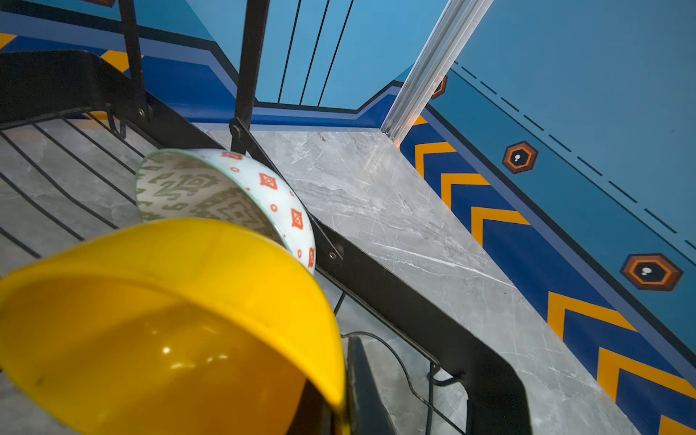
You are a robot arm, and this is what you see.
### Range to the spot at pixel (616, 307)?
32.8 cm

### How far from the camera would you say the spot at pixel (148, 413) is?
10.3 cm

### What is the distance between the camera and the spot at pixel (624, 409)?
33.8 cm

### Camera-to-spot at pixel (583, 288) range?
35.0 cm

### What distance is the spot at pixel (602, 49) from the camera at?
30.2 cm

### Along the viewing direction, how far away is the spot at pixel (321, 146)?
37.2 cm

